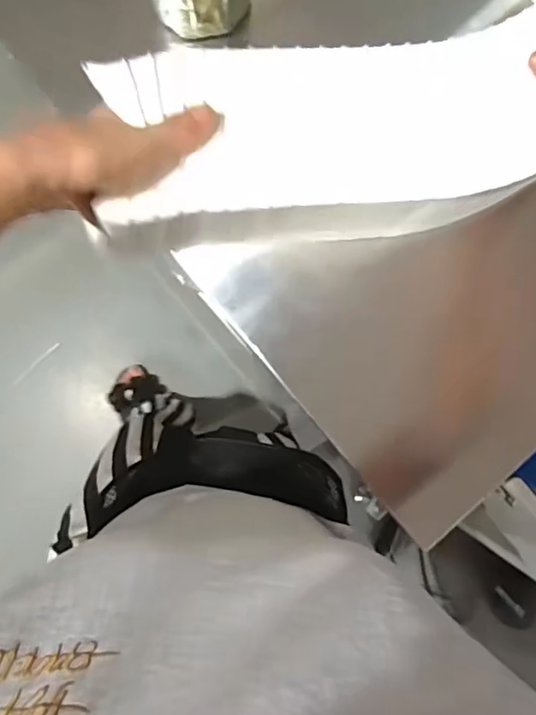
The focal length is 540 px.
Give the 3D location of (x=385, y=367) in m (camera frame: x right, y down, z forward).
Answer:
(0.145, 0.012, 0.661)

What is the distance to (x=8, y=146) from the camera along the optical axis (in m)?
0.296

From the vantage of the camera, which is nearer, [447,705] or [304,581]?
[447,705]

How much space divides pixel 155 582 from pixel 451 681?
0.440ft

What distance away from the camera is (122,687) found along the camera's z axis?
21.0 centimetres

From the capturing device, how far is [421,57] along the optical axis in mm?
380

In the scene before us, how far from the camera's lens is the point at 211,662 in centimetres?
22.7

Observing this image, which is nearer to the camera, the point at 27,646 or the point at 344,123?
the point at 27,646

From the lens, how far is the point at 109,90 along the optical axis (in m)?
0.377

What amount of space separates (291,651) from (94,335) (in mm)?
1340

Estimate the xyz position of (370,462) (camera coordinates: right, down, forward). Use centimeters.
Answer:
(12.2, 12.5, 64.7)

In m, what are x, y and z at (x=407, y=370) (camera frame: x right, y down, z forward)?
(0.170, 0.015, 0.653)

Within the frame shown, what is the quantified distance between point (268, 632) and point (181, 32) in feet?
1.630

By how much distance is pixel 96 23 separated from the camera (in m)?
0.788

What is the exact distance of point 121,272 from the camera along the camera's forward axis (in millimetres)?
1463

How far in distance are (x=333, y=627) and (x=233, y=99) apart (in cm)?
33.0

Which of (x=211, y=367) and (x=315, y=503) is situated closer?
(x=315, y=503)

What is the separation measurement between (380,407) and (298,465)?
0.181 meters

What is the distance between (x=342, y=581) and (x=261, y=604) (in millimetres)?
43

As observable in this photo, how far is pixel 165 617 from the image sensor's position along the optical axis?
0.241m

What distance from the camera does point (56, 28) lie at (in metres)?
0.759

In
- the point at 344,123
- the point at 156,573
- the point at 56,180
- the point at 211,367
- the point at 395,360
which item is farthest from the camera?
the point at 211,367

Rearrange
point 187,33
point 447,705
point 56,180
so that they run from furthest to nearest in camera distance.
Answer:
point 187,33, point 56,180, point 447,705
